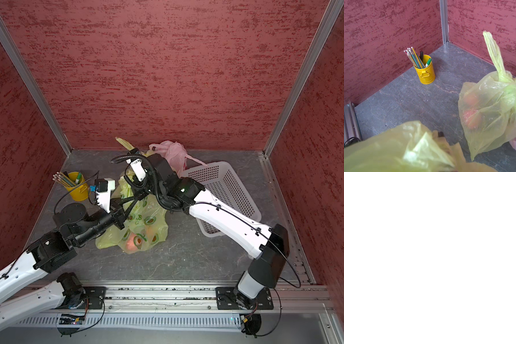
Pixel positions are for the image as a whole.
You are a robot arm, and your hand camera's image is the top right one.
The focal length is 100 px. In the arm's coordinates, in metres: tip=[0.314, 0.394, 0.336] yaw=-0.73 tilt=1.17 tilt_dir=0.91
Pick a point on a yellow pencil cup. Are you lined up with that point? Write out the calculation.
Yellow pencil cup: pixel (425, 71)
Spot straight below the gripper: (451, 162)
Error right in the image: about -0.084 m
Error up in the image: about 0.310 m
Image right, in the arm's axes = (cos(yaw), sin(yaw)) = (cos(-0.73), sin(-0.73)) = (0.745, -0.667)
Image up, in the arm's axes = (-sin(yaw), cos(yaw)) = (0.667, 0.745)
Move = error right * image right + error up * image up = -0.084 * (0.745, -0.667) + 0.310 * (0.667, 0.745) = (0.144, 0.287) m
Goal = tip + move = (0.314, 0.394) + (0.144, 0.287) = (0.458, 0.681) m
Distance to move = sqrt(0.144^2 + 0.287^2) = 0.321 m
Lined up (within 0.02 m)? 0.321 >= 0.02, so no
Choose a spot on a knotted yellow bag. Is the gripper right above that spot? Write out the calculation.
Knotted yellow bag: pixel (493, 111)
Spot straight below the gripper: (451, 162)
Error right in the image: about 0.130 m
Error up in the image: about 0.095 m
Image right, in the arm's axes = (cos(yaw), sin(yaw)) = (cos(-0.73), sin(-0.73)) = (0.745, -0.667)
Image up, in the arm's axes = (-sin(yaw), cos(yaw)) = (0.667, 0.745)
Move = error right * image right + error up * image up = 0.130 * (0.745, -0.667) + 0.095 * (0.667, 0.745) = (0.160, -0.016) m
Goal = tip + move = (0.314, 0.394) + (0.160, -0.016) = (0.474, 0.378) m
Distance to move = sqrt(0.160^2 + (-0.016)^2) = 0.161 m
Lined up (within 0.02 m)? 0.161 >= 0.02, so no
